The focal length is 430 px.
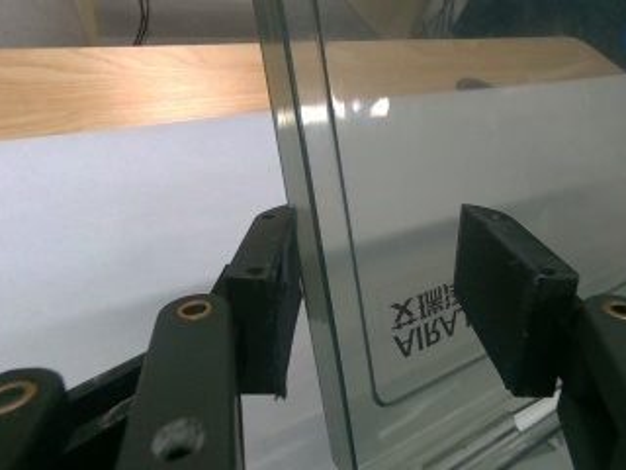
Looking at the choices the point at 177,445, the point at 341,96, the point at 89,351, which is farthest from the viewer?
the point at 89,351

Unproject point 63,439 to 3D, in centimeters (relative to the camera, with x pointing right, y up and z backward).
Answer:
(-3.4, -2.8, -6.0)

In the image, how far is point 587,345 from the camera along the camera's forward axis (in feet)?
0.21

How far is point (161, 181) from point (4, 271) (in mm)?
64

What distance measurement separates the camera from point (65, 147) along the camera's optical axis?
18.2 centimetres

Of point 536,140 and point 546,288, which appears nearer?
point 546,288

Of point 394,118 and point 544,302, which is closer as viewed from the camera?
point 544,302

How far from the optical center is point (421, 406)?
119 mm

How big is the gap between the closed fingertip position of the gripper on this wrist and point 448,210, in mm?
37

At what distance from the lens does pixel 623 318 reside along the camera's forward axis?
0.213ft

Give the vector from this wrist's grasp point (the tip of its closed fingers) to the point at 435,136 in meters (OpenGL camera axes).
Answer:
(0.022, 0.033, -0.020)

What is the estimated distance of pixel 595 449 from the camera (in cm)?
6.2

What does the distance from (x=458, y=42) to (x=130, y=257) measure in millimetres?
136

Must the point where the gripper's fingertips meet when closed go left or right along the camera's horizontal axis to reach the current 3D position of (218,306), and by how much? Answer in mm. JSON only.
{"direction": "left", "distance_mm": 32}

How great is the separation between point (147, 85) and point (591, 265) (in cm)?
25.2

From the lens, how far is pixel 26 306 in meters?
0.14

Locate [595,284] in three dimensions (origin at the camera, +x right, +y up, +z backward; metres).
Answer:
(0.125, -0.022, -0.179)

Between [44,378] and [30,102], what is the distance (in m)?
0.21

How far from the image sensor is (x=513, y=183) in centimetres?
15.4

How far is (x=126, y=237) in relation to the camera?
0.16 metres

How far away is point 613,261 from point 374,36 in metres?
0.15

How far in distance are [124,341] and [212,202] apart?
0.219ft

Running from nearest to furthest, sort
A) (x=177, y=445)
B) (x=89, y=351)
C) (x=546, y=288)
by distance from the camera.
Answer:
(x=177, y=445)
(x=546, y=288)
(x=89, y=351)

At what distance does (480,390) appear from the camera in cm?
12.7

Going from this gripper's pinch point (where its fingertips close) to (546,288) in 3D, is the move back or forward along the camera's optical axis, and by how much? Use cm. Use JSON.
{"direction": "back", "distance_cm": 4.0}

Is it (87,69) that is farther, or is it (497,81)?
(87,69)

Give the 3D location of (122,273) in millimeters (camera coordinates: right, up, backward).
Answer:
(-67, -13, -154)
